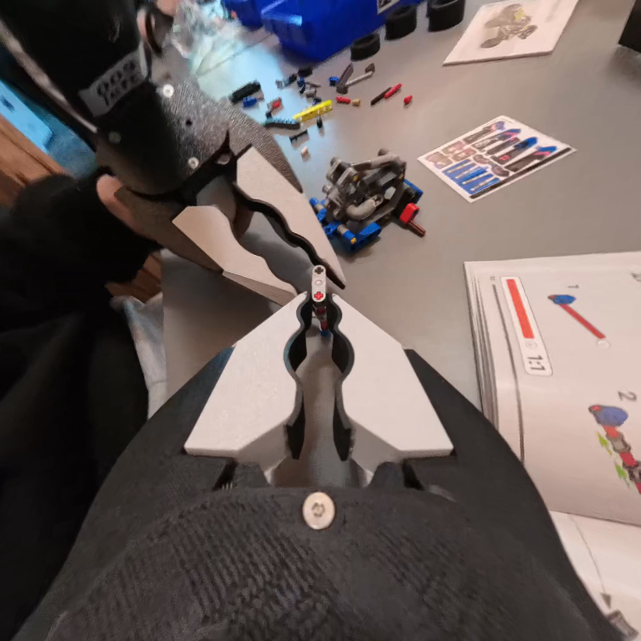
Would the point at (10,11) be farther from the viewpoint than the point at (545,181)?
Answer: no
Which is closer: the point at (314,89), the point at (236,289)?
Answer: the point at (236,289)
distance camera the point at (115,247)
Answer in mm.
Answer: 260 millimeters
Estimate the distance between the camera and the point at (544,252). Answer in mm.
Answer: 175 millimeters
